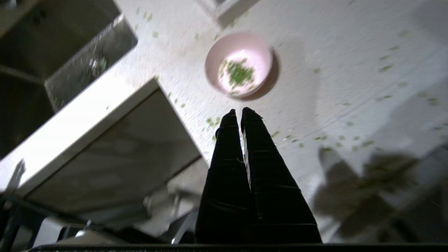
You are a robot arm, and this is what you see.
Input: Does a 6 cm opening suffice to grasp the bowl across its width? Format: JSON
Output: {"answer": false}
